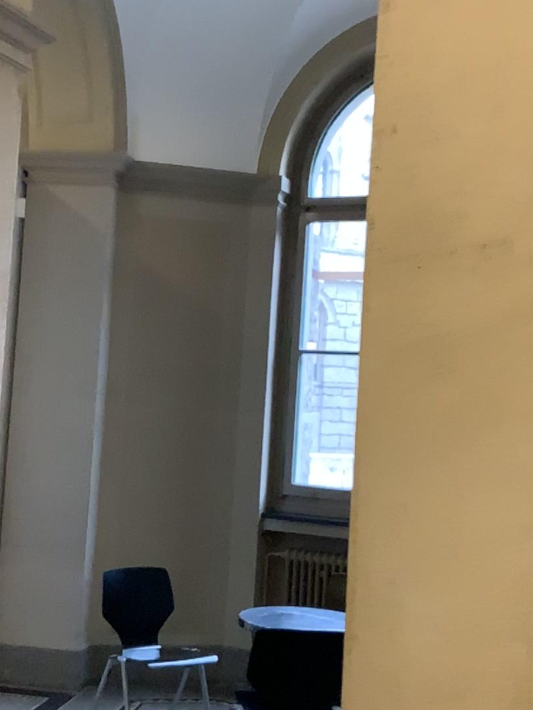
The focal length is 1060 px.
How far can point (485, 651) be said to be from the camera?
8.02 ft

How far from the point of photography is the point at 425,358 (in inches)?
103

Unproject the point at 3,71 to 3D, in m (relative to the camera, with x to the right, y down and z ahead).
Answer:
(-1.05, -1.13, 4.21)

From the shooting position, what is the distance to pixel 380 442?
2654 mm

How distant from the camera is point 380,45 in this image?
2760 millimetres

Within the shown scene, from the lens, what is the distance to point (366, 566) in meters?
2.65

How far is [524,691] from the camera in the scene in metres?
2.38

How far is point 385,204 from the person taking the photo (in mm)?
2709

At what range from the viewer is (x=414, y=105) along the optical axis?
269cm

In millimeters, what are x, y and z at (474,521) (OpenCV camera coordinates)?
(485, 390, 2490)

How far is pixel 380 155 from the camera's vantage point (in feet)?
8.95

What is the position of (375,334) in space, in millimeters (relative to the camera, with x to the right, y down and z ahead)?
(274, -54, 2682)
